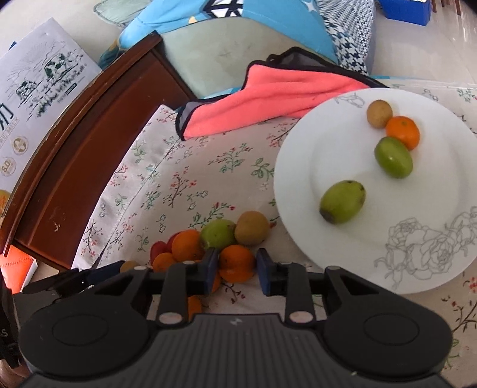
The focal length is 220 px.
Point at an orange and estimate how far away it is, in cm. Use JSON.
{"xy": [237, 264], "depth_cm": 13.6}
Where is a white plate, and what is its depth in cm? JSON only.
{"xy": [328, 143], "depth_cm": 19.2}
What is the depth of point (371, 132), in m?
0.174
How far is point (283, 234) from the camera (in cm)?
17.5
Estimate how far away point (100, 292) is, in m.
0.066
